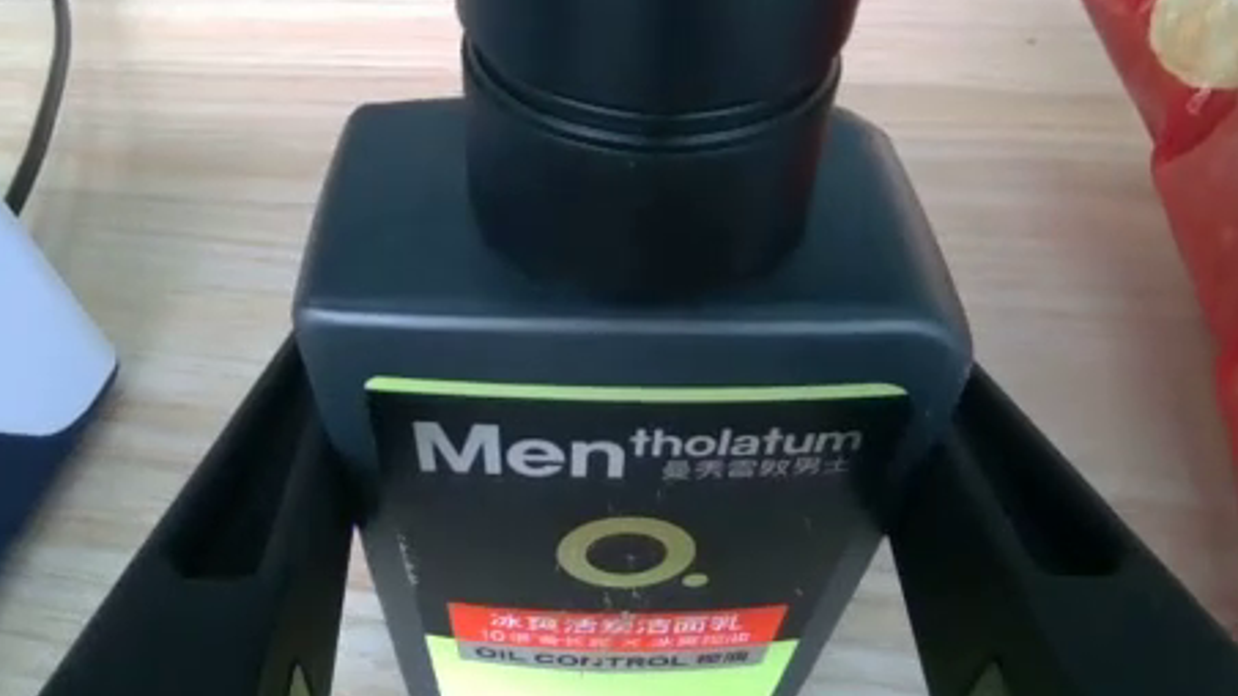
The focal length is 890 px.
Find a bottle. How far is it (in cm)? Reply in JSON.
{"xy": [628, 316], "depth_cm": 8.3}
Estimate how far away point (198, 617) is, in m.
0.073
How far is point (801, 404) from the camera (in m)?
0.088
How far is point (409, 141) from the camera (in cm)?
10.1
